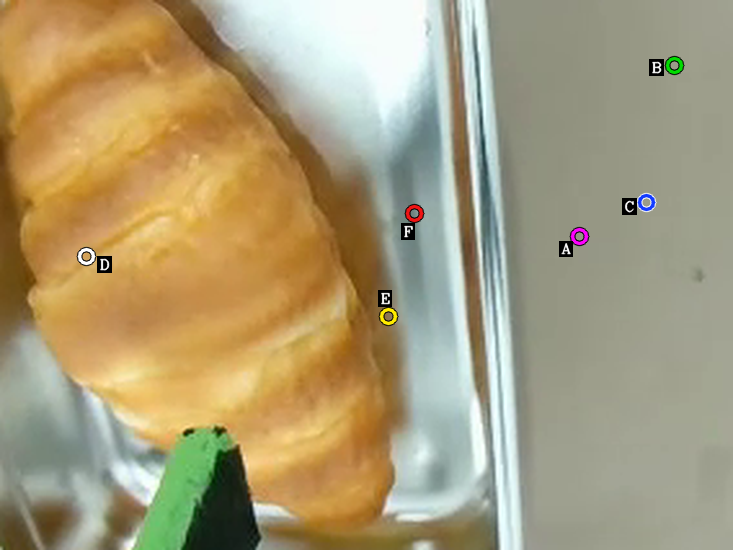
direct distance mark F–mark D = 72 millimeters.
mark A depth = 205 millimeters.
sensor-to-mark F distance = 207 millimeters.
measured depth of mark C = 198 millimeters.
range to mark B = 183 millimeters.
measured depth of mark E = 220 millimeters.
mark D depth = 180 millimeters.
